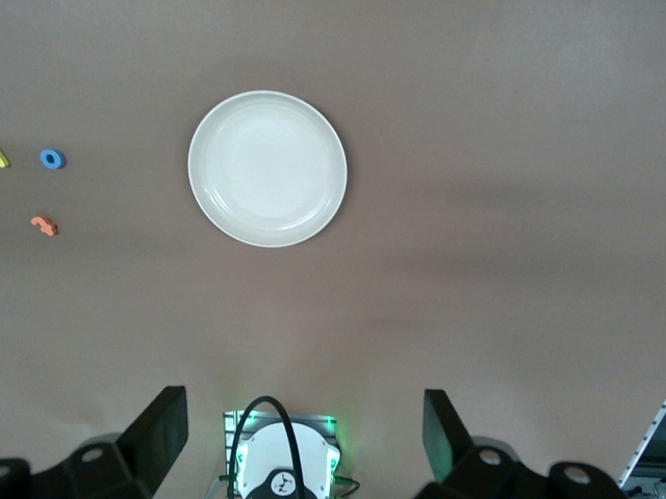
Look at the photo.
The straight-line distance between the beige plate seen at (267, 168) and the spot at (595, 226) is 46.3 cm.
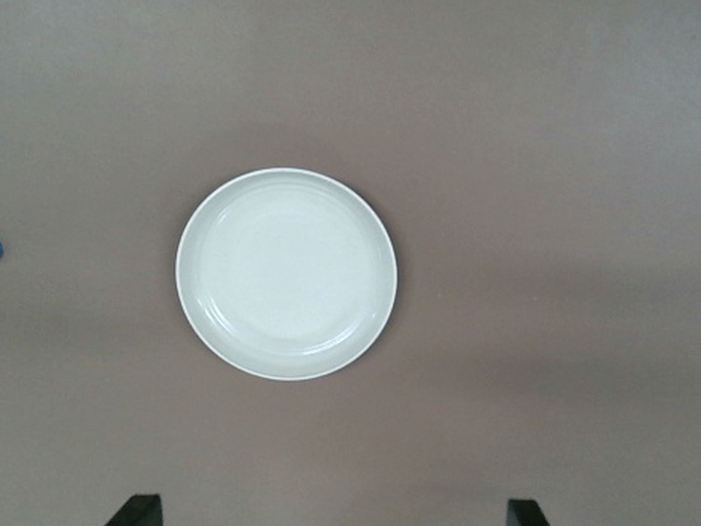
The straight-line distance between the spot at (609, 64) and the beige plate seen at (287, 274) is 34.2 cm.
